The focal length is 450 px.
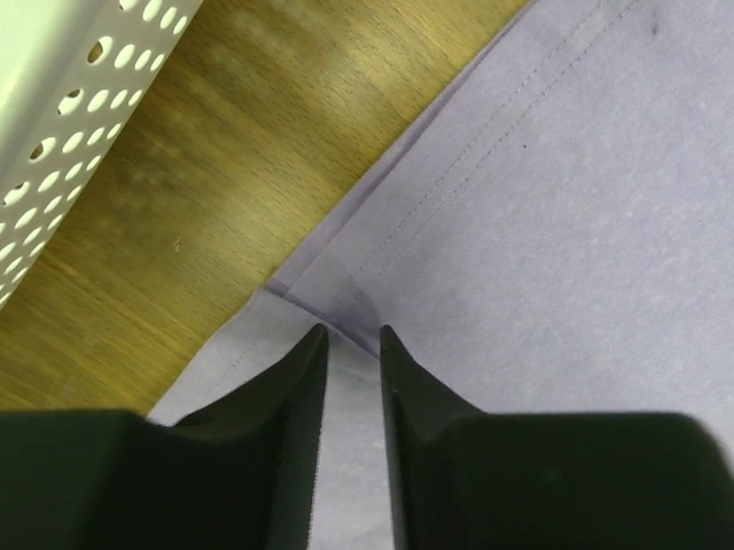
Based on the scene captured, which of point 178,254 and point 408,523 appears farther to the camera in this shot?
point 178,254

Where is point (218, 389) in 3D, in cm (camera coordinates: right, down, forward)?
(-5.6, 4.0, 16.5)

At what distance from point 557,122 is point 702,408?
0.120 metres

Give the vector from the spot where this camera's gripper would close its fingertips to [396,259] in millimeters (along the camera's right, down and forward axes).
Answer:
(15, -26, -1)

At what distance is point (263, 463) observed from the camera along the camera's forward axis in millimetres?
69

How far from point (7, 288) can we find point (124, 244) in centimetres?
3.4

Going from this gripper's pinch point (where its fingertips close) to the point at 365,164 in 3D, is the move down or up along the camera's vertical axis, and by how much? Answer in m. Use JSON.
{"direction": "up", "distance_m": 0.055}

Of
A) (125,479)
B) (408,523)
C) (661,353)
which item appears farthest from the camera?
(661,353)

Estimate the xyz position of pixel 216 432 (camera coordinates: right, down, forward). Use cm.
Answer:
(-2.2, 2.2, 6.3)

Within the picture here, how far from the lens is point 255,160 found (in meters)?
0.140

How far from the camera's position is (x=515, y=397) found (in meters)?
0.165

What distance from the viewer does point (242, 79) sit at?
0.133 meters

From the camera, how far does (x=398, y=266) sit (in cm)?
14.9

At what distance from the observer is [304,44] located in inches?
5.09

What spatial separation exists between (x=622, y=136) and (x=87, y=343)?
0.193 meters

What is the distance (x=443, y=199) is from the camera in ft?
0.466

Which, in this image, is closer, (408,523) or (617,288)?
(408,523)

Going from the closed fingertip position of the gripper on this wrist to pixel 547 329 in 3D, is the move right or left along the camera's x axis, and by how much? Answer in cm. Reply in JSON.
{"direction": "right", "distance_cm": 6.8}

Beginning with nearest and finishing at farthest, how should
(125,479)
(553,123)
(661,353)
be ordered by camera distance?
(125,479) → (553,123) → (661,353)

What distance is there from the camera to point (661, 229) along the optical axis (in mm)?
144

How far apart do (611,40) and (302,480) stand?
145 millimetres

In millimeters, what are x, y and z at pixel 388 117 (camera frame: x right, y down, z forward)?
(6, -50, 136)

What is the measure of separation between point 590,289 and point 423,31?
0.320ft

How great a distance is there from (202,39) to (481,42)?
8.1cm

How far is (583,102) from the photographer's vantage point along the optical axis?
132 mm

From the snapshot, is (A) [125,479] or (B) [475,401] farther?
(B) [475,401]

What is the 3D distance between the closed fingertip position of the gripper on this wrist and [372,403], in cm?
3.3
